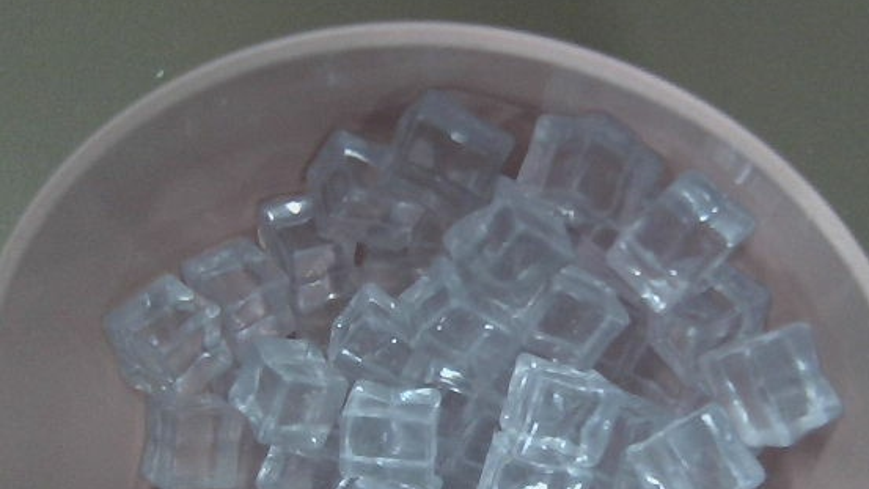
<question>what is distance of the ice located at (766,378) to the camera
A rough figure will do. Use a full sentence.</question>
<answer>The z-distance from the camera to the ice located at (766,378) is 17 cm.</answer>
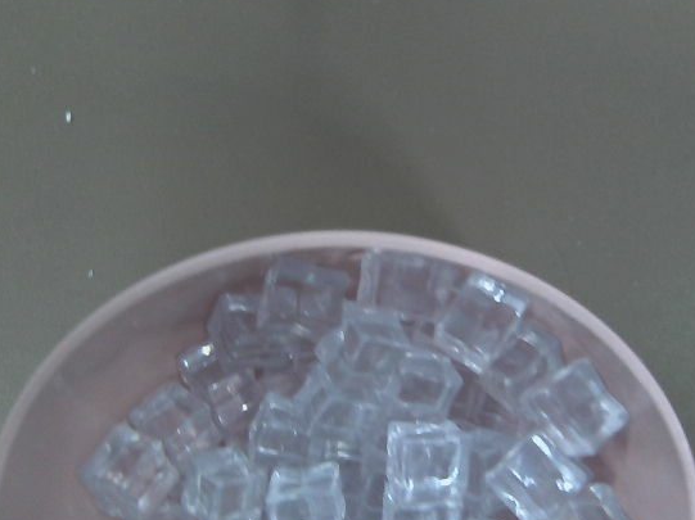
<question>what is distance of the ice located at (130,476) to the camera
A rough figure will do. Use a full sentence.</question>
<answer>The z-distance from the camera to the ice located at (130,476) is 20 cm.</answer>
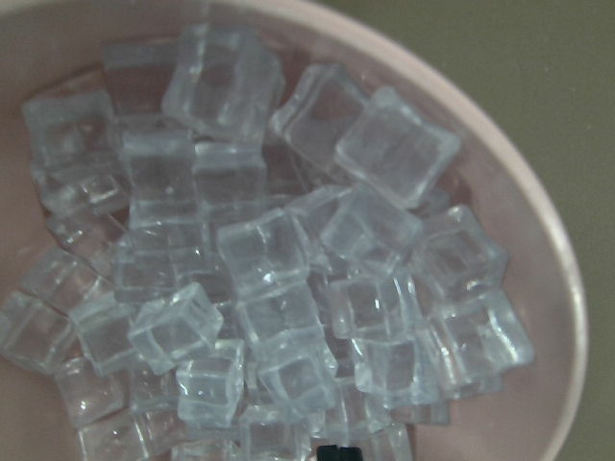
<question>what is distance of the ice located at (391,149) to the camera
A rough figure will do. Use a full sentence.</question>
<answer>The z-distance from the camera to the ice located at (391,149) is 12 cm.</answer>
